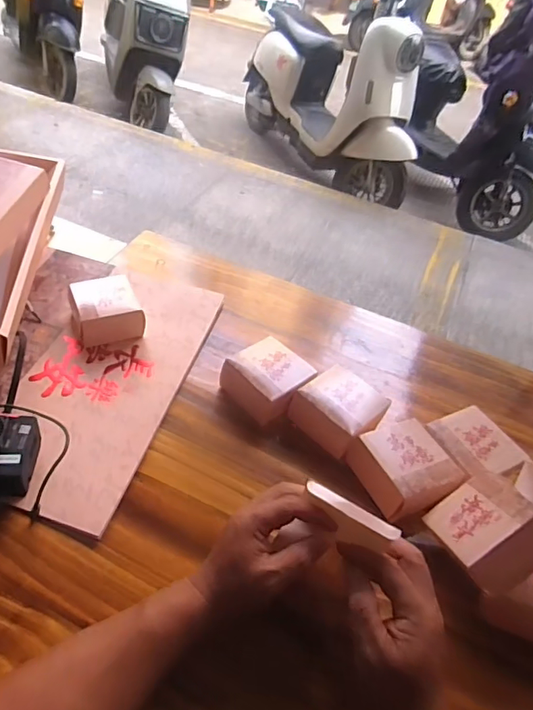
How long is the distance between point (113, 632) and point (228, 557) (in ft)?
0.359

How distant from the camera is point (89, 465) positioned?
1.775ft

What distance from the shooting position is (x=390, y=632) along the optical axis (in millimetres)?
396

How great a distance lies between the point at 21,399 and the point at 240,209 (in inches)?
91.34

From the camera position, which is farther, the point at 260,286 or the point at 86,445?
the point at 260,286

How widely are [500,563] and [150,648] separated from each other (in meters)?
0.320

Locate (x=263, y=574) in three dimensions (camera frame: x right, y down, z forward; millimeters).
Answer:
(-5, 182, 406)

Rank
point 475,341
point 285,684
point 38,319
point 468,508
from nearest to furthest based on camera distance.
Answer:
1. point 285,684
2. point 468,508
3. point 38,319
4. point 475,341

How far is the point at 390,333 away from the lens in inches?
32.68

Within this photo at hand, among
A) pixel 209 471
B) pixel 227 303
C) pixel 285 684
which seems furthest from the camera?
pixel 227 303

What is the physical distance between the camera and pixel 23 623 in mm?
421

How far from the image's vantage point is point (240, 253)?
96.25 inches

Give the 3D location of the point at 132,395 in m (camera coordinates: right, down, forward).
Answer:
(-0.178, 0.053, 0.630)

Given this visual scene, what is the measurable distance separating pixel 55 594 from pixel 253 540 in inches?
8.30

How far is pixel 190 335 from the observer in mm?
713

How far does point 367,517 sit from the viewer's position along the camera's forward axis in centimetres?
42.2

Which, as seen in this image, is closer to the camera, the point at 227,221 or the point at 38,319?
the point at 38,319

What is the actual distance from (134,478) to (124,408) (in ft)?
0.331

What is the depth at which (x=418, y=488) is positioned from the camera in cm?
55.5

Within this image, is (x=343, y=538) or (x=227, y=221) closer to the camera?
(x=343, y=538)

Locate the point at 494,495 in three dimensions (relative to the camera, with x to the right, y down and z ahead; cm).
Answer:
(22.0, 13.9, 51.9)

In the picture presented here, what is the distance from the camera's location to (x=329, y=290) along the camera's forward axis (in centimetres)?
232.2

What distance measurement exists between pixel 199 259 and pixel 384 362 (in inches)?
14.74
